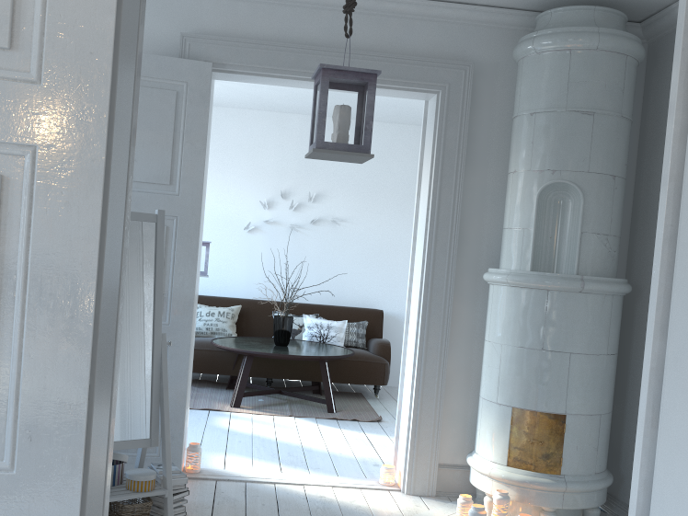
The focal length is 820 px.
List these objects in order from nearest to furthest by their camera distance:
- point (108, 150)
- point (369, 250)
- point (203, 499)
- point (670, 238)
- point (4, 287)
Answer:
point (4, 287) < point (108, 150) < point (670, 238) < point (203, 499) < point (369, 250)

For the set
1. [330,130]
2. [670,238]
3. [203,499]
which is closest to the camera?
[670,238]

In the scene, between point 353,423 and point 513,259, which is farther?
point 353,423

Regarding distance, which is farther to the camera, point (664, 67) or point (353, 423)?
point (353, 423)

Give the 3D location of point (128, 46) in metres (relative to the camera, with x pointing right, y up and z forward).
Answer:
(-0.45, 0.44, 1.69)

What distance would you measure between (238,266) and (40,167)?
7.11 metres

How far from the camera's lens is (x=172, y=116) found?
4454 mm

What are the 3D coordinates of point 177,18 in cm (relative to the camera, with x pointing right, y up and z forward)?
(-93, 134, 457)

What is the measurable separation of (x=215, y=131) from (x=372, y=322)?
2571 millimetres

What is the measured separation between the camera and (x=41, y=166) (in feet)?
4.86

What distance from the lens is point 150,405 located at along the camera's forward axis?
3.84m

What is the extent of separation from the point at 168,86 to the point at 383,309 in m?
4.75

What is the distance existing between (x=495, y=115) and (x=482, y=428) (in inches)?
70.4

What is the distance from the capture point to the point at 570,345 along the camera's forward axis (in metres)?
4.20

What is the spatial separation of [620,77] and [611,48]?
16 centimetres

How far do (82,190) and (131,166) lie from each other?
1.19 ft

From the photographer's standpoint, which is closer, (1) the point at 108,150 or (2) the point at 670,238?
(1) the point at 108,150

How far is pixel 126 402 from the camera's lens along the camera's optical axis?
3.76 m

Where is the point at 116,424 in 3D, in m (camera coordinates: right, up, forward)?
(-1.06, -0.77, 3.72)

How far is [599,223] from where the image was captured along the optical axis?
4.28 metres

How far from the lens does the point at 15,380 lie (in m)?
1.48

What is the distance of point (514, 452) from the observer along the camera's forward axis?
4264 mm

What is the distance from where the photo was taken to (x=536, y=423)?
13.8ft
